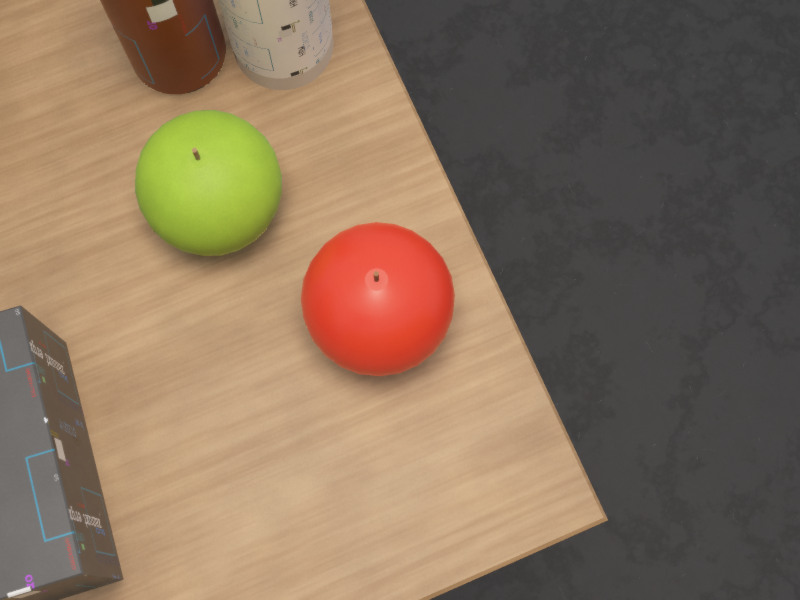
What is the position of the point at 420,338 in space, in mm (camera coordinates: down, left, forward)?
(18, -10, 558)

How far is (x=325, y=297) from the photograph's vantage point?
555 millimetres

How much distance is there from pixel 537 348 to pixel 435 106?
331 millimetres

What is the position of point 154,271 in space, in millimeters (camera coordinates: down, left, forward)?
(-15, 130, 624)

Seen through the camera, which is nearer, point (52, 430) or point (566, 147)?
point (52, 430)

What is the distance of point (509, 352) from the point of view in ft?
2.009

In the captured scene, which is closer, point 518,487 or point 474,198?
point 518,487

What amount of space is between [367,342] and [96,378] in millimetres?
154

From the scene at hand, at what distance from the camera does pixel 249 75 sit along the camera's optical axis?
647 mm

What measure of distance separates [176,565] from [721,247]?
991mm

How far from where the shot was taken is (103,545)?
561 mm

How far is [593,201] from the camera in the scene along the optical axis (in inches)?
56.44

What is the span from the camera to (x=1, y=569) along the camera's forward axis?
50.8 cm

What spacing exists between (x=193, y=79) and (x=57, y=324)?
0.149 m

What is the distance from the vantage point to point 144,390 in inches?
23.91

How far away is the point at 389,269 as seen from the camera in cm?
55.1

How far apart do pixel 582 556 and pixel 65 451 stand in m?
0.888

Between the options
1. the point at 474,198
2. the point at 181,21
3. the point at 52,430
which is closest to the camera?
the point at 52,430

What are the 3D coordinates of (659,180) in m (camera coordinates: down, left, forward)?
(-0.146, -0.318, 1.441)

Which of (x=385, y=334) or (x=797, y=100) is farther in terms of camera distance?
(x=797, y=100)

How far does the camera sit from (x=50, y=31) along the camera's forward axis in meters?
0.661

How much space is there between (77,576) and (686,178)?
108.7 cm

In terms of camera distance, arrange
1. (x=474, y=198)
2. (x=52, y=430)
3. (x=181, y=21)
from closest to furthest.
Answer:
(x=52, y=430)
(x=181, y=21)
(x=474, y=198)
